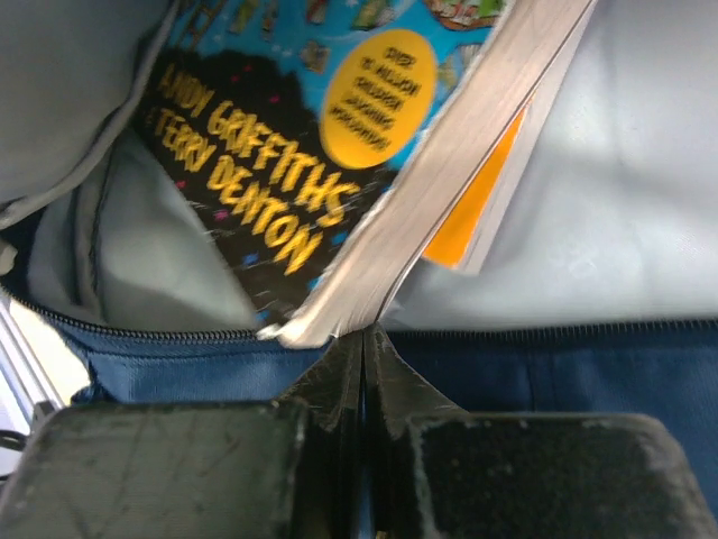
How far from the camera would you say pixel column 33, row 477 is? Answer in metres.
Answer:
0.031 m
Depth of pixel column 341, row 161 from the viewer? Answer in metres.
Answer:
0.125 m
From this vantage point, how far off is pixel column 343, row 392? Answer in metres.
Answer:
0.084 m
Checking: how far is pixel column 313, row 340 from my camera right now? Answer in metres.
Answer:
0.127 m
